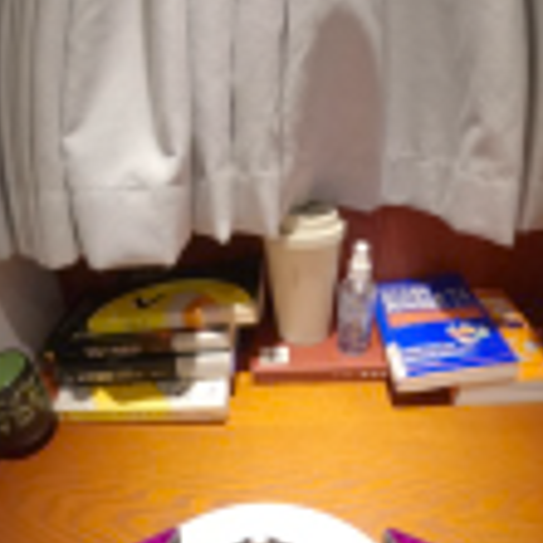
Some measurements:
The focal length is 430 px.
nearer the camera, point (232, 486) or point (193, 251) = point (232, 486)
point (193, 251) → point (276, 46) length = 13.2 inches
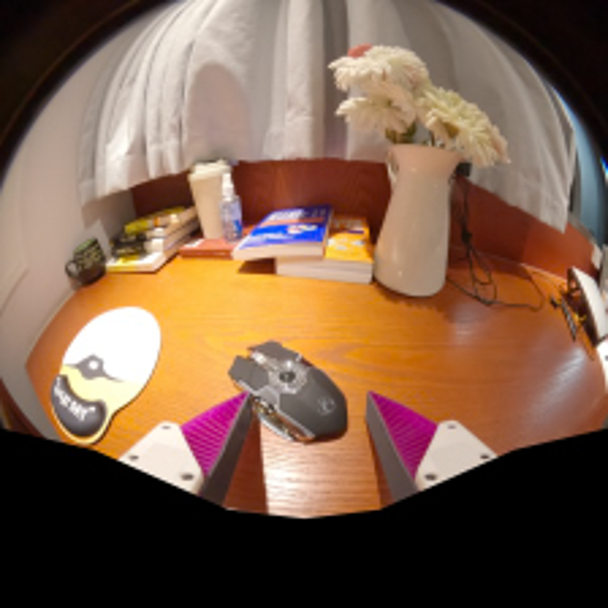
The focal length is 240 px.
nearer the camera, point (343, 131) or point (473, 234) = point (343, 131)
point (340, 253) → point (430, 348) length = 7.7 inches
